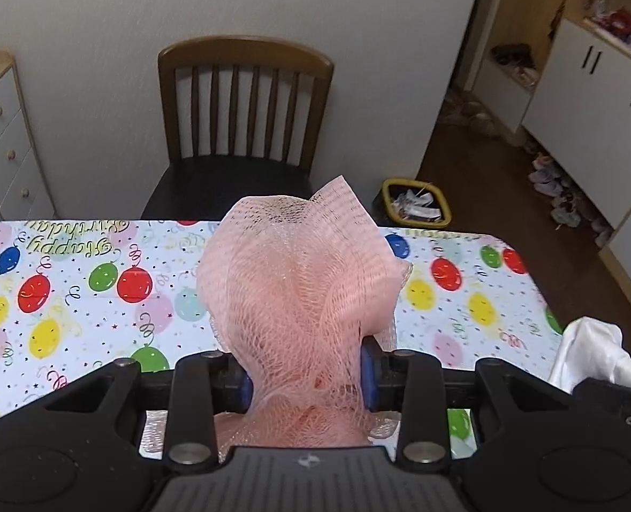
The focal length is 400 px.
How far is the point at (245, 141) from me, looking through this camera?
roughly 110.1 centimetres
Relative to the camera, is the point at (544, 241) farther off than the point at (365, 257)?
yes
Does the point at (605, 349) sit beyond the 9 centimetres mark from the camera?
yes
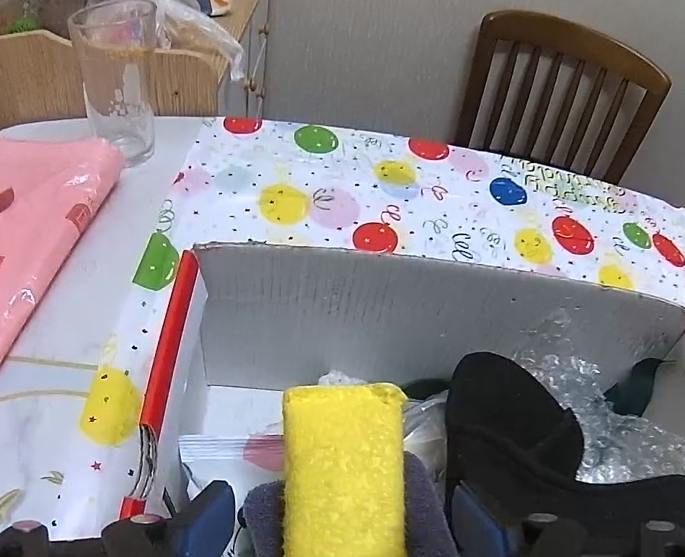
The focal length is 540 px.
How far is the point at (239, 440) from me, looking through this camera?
roughly 21.7 centimetres
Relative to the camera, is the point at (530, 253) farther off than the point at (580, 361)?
yes
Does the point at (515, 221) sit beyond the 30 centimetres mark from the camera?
yes
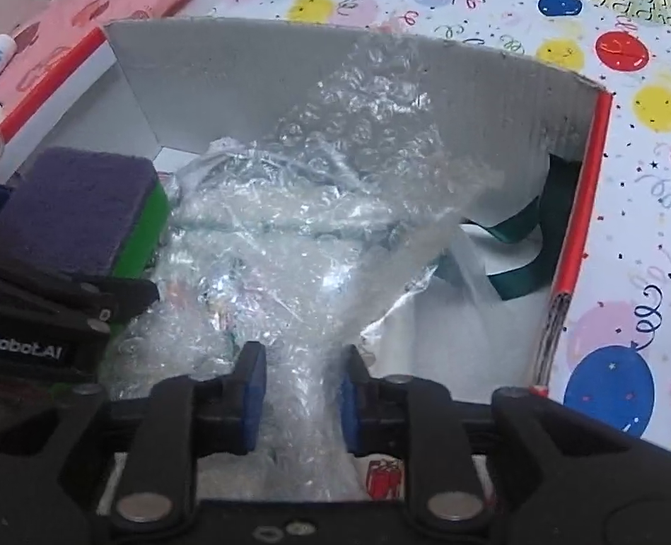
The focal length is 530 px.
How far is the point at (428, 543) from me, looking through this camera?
roughly 5.8 centimetres
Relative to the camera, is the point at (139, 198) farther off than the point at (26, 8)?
no
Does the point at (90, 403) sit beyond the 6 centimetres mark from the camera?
yes
